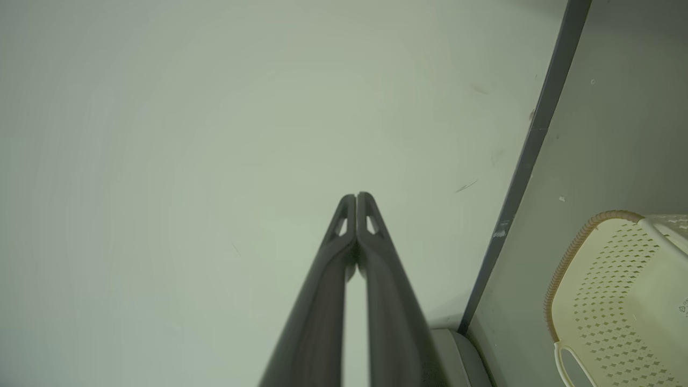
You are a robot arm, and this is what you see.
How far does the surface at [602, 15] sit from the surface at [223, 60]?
62.2 centimetres
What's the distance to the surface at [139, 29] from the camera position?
39.3 centimetres
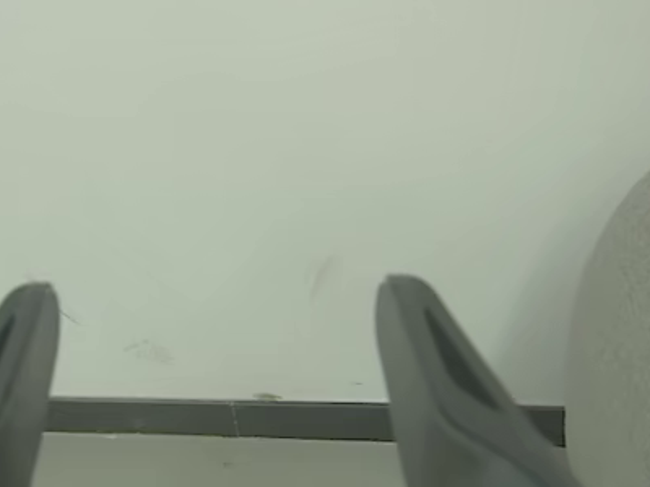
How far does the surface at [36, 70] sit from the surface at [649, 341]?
43.2 centimetres
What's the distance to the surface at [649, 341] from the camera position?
41.0 centimetres
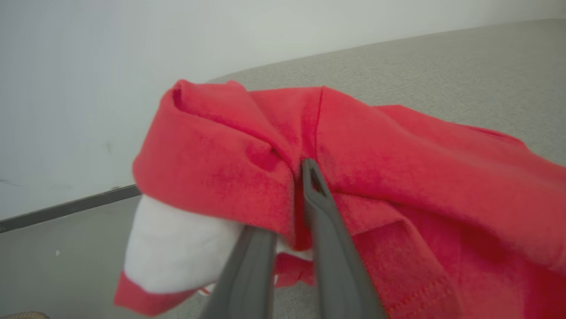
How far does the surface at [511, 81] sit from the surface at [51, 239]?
95.0 centimetres
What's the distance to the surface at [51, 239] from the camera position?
51.0 centimetres
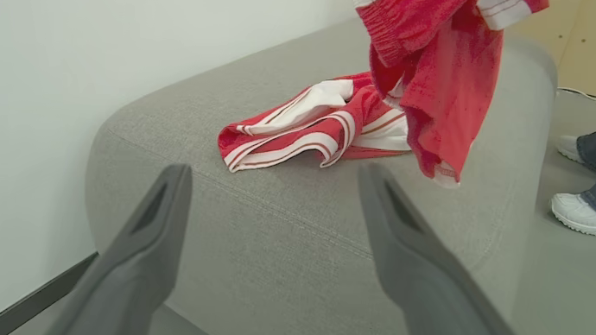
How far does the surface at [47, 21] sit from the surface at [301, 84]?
34.6 centimetres
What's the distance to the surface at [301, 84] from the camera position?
62.3 centimetres
